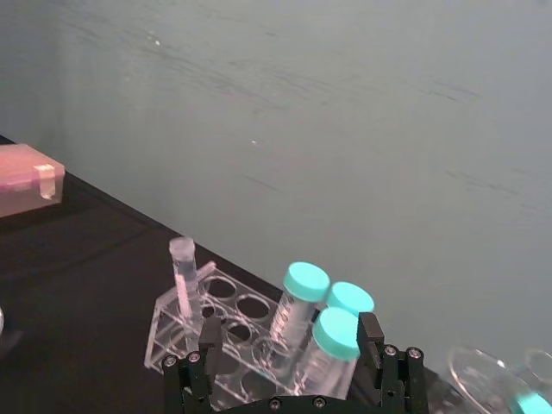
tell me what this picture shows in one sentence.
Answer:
a black gripper reaches toward a clear plastic rack holding tubes, some with teal caps, on a black surface in front of a plain grey wall.
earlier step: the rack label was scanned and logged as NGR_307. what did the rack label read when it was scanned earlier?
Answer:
the rack label was logged as NGR_307.
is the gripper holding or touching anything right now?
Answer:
not clearly, its jaws look open
From the camera's point of view, which is nearer: the point at x=309, y=311 or the point at x=371, y=25?
Answer:
Measured from the camera, the closer of the point at x=309, y=311 and the point at x=371, y=25 is the point at x=309, y=311.
How far apart, point to point, are the point at x=278, y=34 and the point at x=77, y=25?
Answer:
The estimated distance from the point at x=77, y=25 to the point at x=278, y=34 is 571 mm.
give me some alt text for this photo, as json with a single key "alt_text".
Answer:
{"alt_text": "wrist camera view of a black gripper near a clear rack of plastic tubes with teal caps on a black surface by a grey wall"}
What is the direct line distance between the point at x=352, y=165 and the point at x=309, y=311?
Answer:
Between the point at x=352, y=165 and the point at x=309, y=311, the distance is 498 mm.
Give an estimate of the distance between the test tube located at x=185, y=274 and the point at x=384, y=228.
Answer:
The point at x=384, y=228 lies at a distance from the test tube located at x=185, y=274 of about 556 mm.
